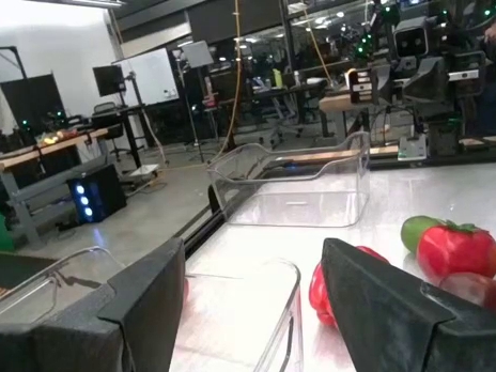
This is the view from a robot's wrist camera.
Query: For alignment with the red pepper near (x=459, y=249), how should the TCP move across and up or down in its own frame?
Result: It's 20.8 cm to the right and 9.9 cm down in the gripper's frame.
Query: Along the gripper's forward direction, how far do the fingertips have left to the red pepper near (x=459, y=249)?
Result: 18.5 cm from the fingertips.
